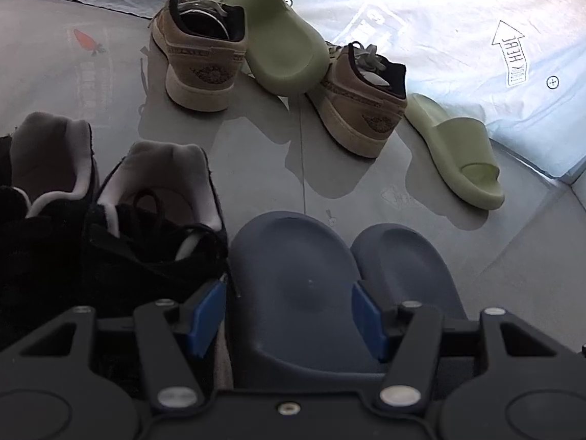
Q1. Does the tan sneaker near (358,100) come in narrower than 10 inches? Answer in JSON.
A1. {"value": true}

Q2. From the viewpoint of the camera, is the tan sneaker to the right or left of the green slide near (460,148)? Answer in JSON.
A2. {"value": "left"}

